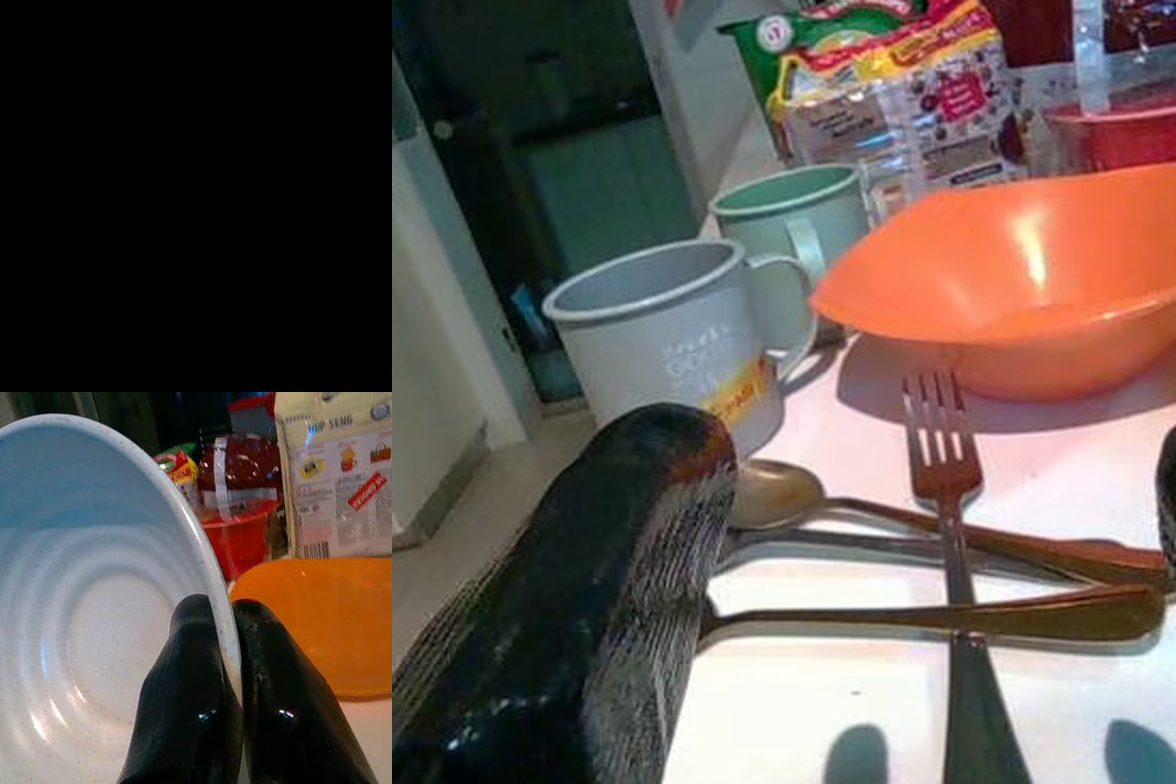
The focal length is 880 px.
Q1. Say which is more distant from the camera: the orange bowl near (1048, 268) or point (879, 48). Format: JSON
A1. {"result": "point (879, 48)"}

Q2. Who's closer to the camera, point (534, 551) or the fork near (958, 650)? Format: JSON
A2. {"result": "point (534, 551)"}

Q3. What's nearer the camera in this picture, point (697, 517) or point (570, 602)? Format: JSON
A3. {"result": "point (570, 602)"}

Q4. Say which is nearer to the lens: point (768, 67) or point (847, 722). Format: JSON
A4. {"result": "point (847, 722)"}

